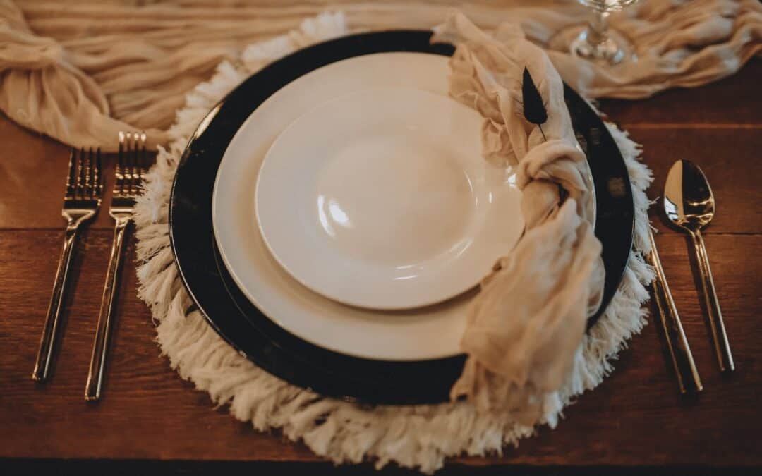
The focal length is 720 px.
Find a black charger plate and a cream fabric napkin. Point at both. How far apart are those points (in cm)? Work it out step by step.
Black charger plate: pixel (291, 346), depth ≈ 46.7 cm
Cream fabric napkin: pixel (554, 235), depth ≈ 46.0 cm
Offset in the image plane ≈ 18.3 cm
Depth offset = 46.7 − 46.0 = 0.7 cm
Straight-line distance = √(offset in the image plane² + depth offset²) = √(18.3² + 0.7²) = 18.3 cm
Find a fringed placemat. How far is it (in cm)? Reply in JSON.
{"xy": [325, 413], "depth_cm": 47.7}
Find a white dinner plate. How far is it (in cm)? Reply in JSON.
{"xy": [272, 276], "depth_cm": 49.3}
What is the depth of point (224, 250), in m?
0.50
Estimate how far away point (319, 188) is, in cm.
54.3
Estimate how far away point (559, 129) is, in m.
0.51
